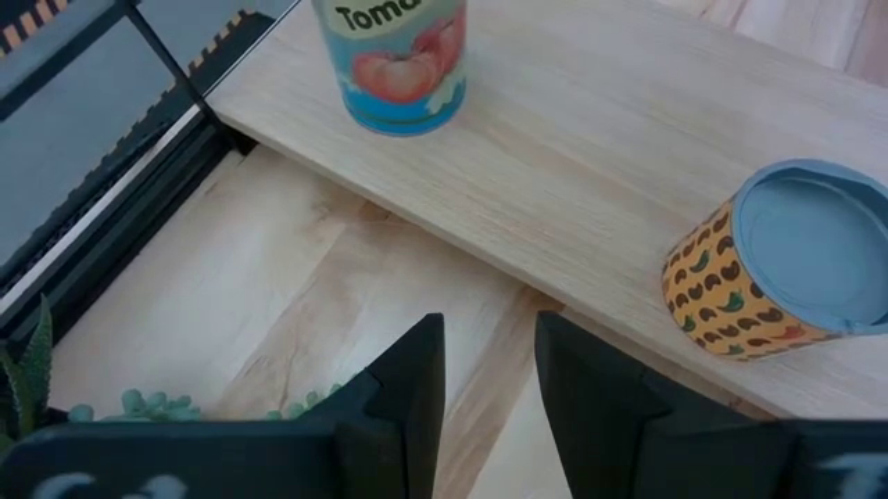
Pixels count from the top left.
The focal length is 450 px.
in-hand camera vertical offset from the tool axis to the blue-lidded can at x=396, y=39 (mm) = 75 up
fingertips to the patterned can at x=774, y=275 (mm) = 112
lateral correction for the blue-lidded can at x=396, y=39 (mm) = 32 left
